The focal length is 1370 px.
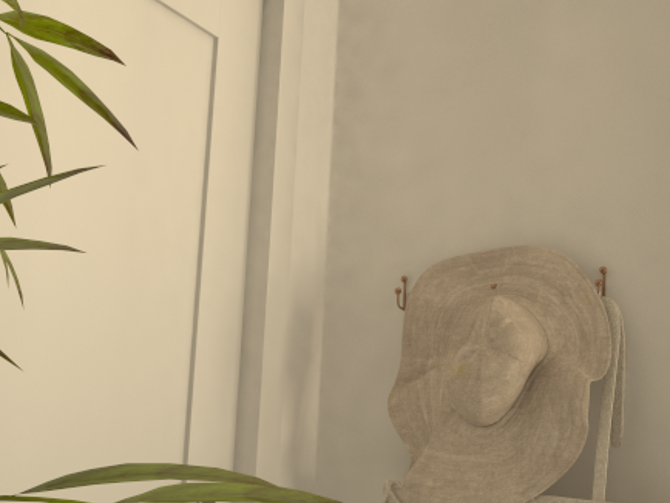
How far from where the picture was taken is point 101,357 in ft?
5.66

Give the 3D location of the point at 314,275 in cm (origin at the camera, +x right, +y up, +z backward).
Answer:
(-3, -4, -217)

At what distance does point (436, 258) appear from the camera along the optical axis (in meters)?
2.12

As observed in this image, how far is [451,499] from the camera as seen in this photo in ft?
6.26

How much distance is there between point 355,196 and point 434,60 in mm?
249

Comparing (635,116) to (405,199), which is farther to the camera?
(405,199)

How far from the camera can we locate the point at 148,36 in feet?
6.10

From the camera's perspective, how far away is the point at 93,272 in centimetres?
172

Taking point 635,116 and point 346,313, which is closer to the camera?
point 635,116

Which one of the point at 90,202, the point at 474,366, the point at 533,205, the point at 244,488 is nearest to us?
the point at 244,488

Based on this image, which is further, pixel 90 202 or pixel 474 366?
pixel 474 366

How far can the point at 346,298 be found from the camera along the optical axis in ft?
7.13

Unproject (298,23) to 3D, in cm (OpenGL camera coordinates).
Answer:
(-6, 36, -215)

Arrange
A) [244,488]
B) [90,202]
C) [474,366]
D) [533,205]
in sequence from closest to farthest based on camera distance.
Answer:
[244,488] < [90,202] < [474,366] < [533,205]

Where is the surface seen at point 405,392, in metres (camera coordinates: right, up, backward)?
(0.10, -0.21, -2.03)

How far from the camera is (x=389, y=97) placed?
2215mm

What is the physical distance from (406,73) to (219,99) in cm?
36

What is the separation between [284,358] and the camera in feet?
6.74

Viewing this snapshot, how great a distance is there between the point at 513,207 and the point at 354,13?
0.45 m

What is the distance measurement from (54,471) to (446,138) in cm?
85

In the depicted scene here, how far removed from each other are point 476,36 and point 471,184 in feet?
0.79

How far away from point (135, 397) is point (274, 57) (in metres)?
0.61

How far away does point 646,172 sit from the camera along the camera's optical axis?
2.00m
